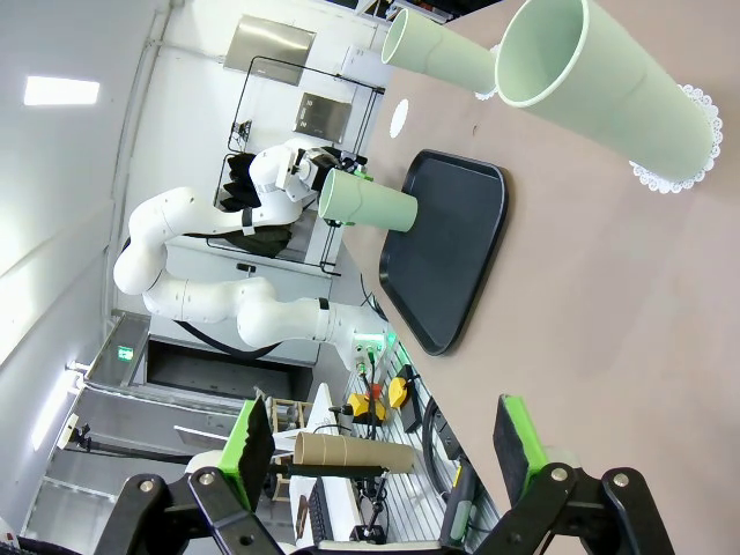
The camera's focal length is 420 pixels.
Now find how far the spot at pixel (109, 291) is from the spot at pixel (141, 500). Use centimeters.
461.9 cm.
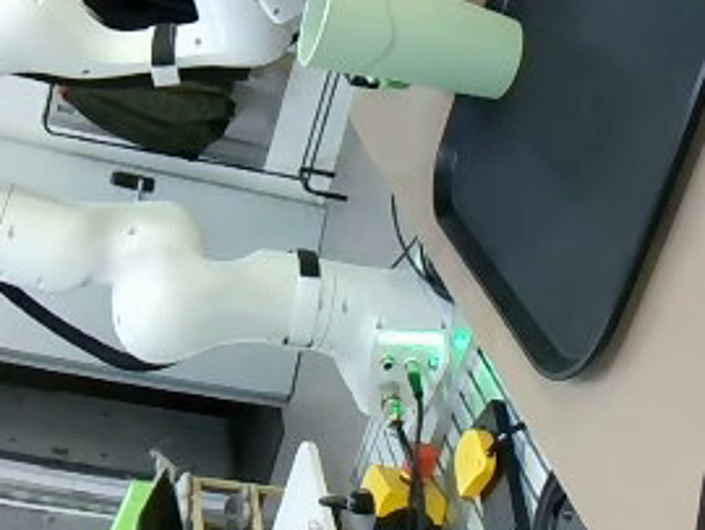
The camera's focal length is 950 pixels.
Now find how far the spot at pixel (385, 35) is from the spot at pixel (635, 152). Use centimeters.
22.3 cm.
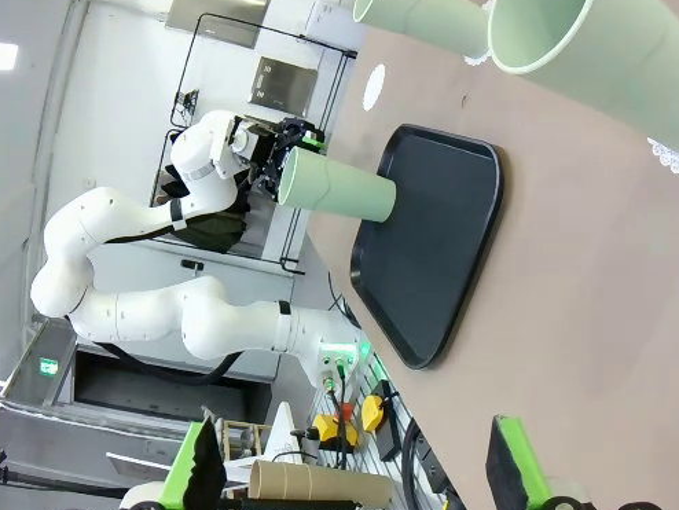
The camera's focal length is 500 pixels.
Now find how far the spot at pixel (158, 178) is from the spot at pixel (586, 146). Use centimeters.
418.9 cm.
